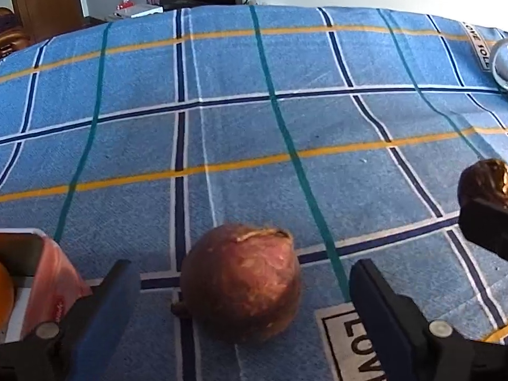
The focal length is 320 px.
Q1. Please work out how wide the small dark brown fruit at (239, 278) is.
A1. About 4.5 centimeters

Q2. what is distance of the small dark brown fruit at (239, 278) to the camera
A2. About 10.6 centimeters

